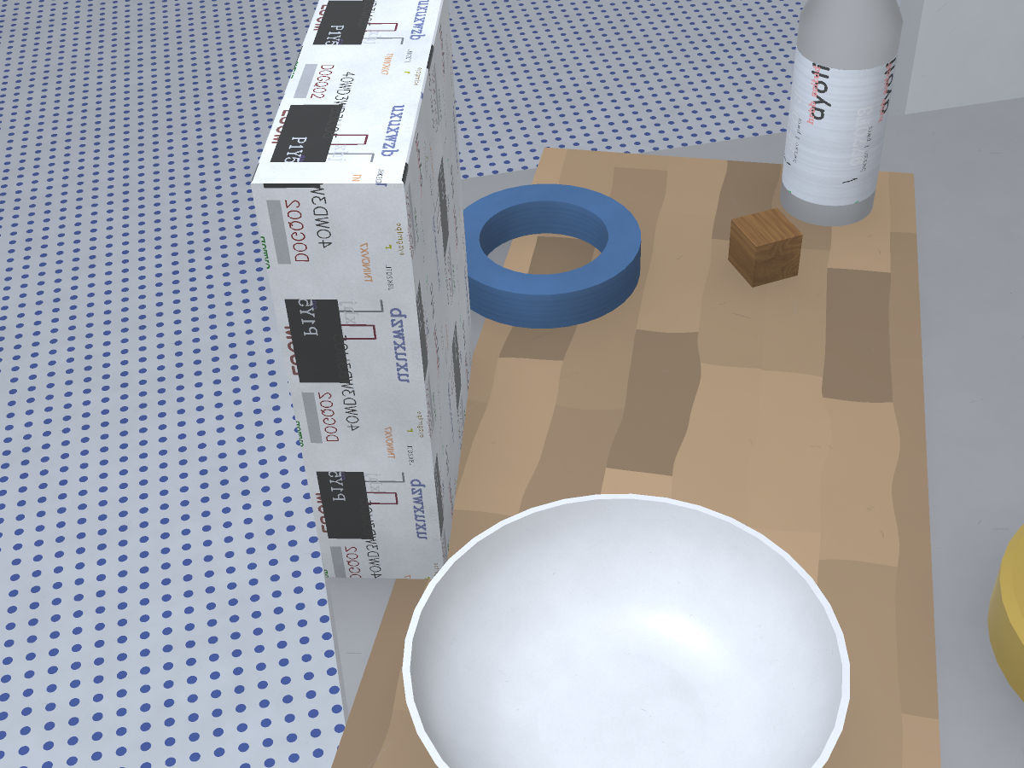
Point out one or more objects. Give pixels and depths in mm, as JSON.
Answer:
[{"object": "cube", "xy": [765, 247], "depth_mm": 773}]

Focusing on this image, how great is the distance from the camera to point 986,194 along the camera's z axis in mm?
857

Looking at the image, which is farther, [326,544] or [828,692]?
[326,544]

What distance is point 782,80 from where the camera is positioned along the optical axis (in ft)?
8.916

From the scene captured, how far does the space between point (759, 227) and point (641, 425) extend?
157mm

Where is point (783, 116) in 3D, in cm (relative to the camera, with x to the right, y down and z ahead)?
(52.4, -51.6, 261.1)

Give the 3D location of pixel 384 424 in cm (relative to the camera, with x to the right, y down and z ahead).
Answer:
(-5.3, 1.7, 56.6)

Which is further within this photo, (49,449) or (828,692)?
(49,449)

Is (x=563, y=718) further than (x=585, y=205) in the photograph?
No

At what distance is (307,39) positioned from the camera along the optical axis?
0.575 meters

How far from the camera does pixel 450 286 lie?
637 millimetres

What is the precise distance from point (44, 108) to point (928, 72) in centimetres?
172.3

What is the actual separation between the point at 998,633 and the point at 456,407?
0.884 ft

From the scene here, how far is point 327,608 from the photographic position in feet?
5.654

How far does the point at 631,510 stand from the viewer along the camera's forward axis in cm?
59.8

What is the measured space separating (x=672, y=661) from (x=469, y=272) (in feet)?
0.913

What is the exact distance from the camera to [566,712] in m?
0.566

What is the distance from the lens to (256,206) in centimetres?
49.8
